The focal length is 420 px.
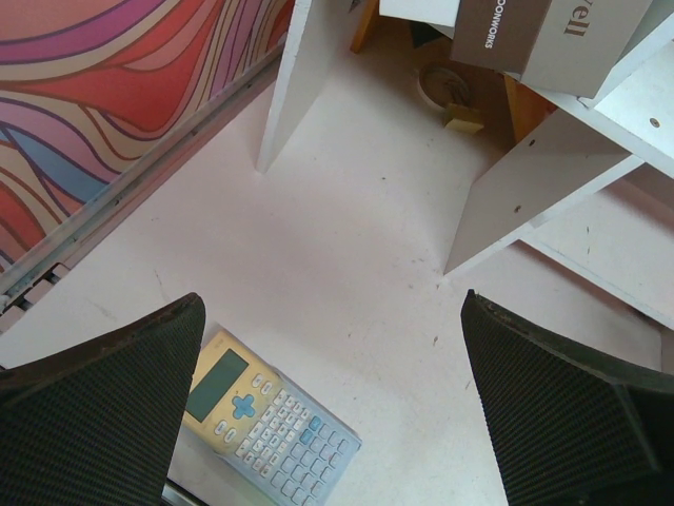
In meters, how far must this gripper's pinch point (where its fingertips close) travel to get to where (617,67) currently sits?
0.226

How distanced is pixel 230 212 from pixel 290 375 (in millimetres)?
176

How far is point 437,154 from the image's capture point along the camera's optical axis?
1.824ft

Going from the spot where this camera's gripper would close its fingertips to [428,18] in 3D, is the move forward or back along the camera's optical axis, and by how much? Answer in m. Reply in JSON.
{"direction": "forward", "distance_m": 0.071}

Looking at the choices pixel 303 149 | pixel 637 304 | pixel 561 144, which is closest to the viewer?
pixel 561 144

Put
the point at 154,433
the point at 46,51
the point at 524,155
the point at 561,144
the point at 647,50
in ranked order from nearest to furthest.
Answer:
the point at 154,433 < the point at 647,50 < the point at 46,51 < the point at 561,144 < the point at 524,155

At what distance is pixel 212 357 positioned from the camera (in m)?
0.354

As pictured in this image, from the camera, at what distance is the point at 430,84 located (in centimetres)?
60.5

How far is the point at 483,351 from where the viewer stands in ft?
0.416

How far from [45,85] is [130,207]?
125 mm

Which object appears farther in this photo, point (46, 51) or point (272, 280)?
point (272, 280)

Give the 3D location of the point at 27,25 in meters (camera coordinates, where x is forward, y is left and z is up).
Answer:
(0.266, 0.200, 0.147)

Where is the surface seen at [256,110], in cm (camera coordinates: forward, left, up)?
(49.1, 9.6, 16.9)

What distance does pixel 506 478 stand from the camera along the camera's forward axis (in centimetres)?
11.1

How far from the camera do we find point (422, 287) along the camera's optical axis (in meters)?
0.465

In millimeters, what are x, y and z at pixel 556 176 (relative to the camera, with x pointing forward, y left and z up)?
(341, -182, 63)

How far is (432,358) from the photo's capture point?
17.07 inches

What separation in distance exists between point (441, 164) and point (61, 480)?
53.8cm

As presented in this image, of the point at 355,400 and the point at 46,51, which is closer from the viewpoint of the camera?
the point at 46,51

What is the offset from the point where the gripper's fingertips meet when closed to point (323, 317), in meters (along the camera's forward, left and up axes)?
(0.265, 0.012, -0.047)

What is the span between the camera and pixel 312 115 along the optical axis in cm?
51.6

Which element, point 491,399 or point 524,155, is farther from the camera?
point 524,155

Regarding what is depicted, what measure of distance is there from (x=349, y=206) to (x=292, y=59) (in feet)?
0.621

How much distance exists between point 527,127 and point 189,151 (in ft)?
1.453

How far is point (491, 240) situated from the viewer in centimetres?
40.0

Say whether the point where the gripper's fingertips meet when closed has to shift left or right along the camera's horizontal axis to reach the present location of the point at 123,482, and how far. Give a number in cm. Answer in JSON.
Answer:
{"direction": "left", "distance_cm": 4.7}

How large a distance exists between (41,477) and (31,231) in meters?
0.397
